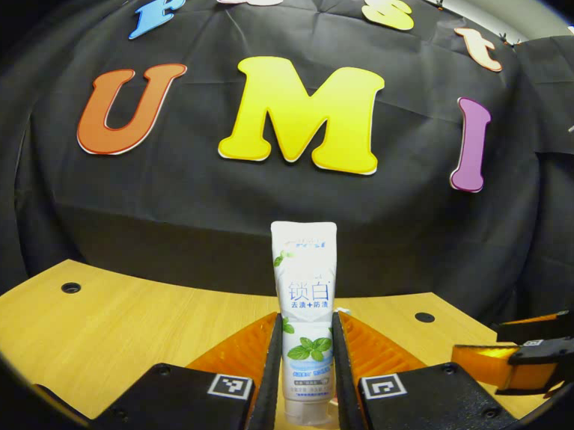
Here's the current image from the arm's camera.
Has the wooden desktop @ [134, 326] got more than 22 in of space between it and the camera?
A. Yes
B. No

B

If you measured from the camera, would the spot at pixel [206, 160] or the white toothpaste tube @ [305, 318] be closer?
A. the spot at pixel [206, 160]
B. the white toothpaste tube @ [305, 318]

B

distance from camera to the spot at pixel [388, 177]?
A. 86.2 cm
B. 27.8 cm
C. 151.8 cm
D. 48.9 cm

D

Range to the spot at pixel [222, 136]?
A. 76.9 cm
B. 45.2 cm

B

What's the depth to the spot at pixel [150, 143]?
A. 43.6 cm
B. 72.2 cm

A

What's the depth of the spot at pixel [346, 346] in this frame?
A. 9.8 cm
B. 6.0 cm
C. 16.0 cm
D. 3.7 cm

A

